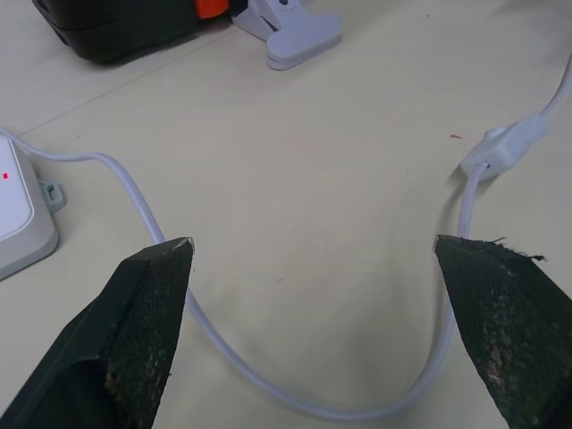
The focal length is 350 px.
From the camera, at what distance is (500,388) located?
7.2cm

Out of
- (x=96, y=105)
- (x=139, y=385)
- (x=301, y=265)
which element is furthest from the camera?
(x=96, y=105)

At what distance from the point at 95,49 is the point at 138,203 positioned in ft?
0.615

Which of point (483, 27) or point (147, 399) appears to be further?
point (483, 27)

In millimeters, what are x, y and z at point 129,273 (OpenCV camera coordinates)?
(-32, 12, 73)

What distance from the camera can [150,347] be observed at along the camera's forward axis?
7.1cm

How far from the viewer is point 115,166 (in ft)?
0.749

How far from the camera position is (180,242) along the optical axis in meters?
0.095

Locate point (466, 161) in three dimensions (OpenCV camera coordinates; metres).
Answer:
(0.099, -0.030, 0.192)

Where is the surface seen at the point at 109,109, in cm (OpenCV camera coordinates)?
(-14.2, -8.6, 28.1)

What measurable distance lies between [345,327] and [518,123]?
0.146m

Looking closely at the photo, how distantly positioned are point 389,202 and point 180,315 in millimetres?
142

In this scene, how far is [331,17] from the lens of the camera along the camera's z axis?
0.305 m

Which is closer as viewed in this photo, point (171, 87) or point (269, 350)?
point (269, 350)

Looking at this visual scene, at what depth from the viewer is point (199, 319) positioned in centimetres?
15.7

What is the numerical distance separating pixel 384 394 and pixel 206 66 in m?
0.285

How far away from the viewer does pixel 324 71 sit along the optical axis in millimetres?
287

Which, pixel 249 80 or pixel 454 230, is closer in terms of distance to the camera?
pixel 454 230

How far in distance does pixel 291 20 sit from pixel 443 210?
0.207 metres

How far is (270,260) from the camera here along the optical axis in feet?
0.593

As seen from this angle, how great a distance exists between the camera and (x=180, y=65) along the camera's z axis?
31.0 centimetres

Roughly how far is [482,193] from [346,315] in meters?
0.109

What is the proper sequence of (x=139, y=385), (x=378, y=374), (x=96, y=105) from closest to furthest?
(x=139, y=385) < (x=378, y=374) < (x=96, y=105)
